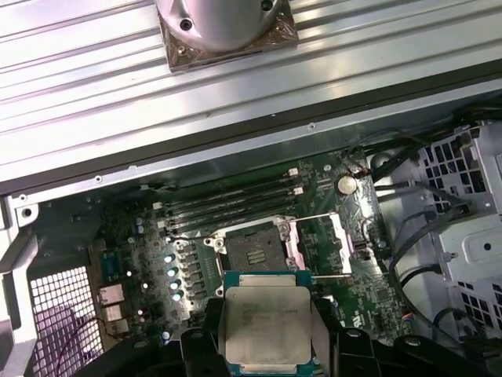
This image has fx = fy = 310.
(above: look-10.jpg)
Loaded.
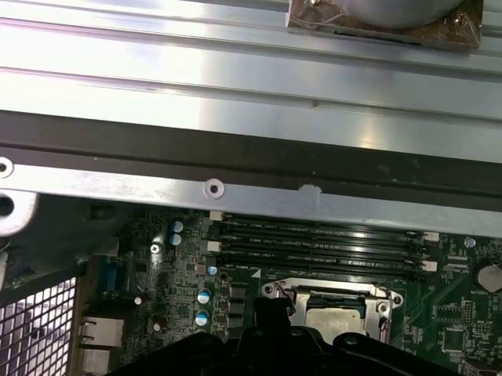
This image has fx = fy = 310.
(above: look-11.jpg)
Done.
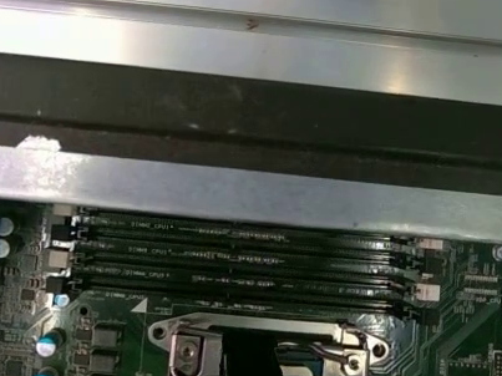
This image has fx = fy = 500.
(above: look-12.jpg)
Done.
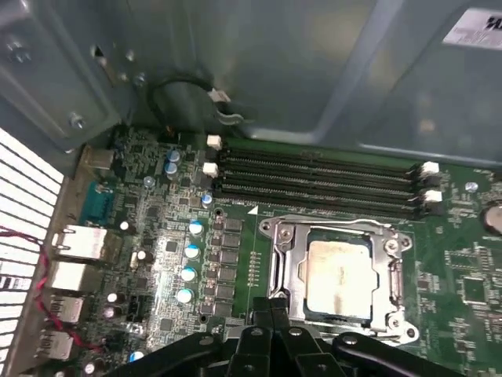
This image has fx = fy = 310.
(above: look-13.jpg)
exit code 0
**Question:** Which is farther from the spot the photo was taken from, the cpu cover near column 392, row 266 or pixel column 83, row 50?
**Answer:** the cpu cover near column 392, row 266

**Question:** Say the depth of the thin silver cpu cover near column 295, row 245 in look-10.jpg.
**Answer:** 0.325 metres

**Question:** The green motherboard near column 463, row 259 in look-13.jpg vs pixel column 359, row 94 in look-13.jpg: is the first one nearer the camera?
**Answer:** no

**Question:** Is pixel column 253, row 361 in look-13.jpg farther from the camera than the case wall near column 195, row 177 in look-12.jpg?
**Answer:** yes

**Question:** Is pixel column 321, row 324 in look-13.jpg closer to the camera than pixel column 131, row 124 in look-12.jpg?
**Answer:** no

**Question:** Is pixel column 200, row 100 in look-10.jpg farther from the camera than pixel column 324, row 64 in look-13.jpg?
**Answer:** yes

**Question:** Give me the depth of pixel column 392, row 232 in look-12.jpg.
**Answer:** 0.067 metres

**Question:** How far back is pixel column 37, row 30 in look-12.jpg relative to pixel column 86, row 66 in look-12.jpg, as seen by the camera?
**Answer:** 0.169 metres

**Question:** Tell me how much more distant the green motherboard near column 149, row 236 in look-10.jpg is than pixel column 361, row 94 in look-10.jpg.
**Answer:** 0.144 metres

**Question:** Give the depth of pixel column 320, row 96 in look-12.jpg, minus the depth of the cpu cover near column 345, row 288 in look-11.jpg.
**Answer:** -0.156 metres

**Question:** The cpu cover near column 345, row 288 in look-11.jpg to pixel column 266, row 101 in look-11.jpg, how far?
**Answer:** 0.157 metres

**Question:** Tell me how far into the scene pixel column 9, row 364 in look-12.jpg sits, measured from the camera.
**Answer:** 0.200 metres

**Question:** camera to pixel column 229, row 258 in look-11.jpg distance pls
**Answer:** 0.219 metres

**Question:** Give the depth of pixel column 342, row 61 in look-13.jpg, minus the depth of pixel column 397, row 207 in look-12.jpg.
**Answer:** 0.085 metres

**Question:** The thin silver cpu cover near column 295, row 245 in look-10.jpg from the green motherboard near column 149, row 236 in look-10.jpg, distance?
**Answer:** 0.158 metres

